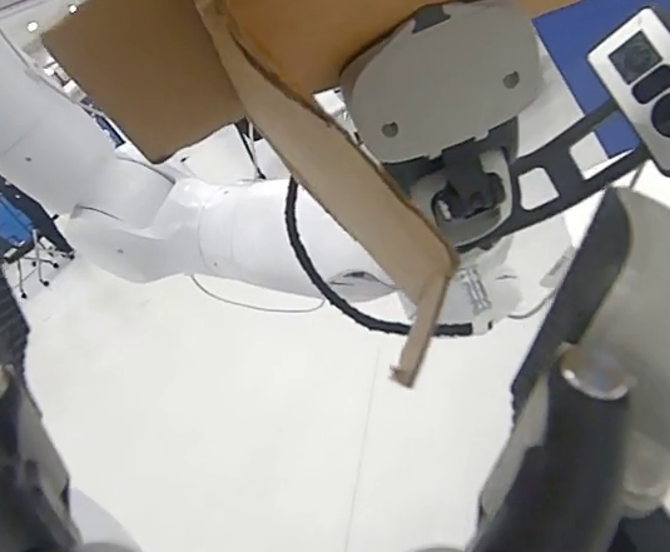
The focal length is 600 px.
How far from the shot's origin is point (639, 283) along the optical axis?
8.9 cm

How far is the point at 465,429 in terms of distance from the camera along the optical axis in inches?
55.53

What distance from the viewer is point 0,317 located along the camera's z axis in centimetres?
10.0

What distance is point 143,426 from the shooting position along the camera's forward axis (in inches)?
93.45

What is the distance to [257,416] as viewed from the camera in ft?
6.373

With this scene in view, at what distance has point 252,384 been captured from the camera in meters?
2.110

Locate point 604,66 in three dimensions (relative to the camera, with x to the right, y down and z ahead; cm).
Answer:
(11.3, -8.6, 25.2)

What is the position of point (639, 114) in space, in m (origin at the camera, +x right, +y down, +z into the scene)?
(0.121, -0.063, 0.243)

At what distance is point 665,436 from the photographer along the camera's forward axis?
0.085 metres

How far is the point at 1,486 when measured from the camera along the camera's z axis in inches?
2.86

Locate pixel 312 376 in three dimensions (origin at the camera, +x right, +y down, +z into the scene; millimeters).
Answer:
(-48, 311, 1937)

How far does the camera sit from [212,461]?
189.1 centimetres
